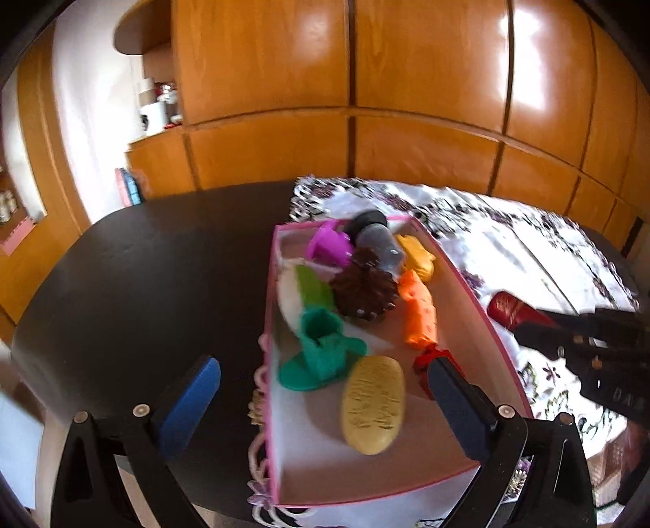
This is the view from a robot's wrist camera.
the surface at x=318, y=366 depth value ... 167 mm
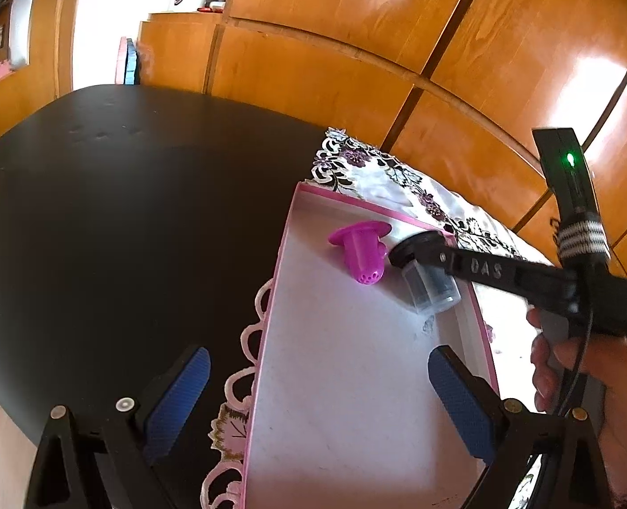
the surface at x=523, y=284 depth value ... 101 mm
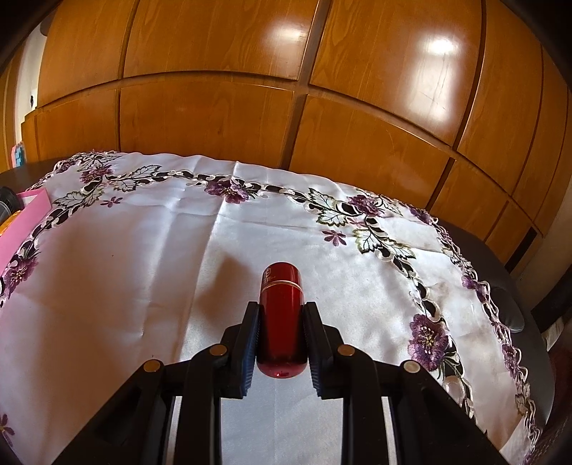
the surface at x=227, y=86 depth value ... 310 mm
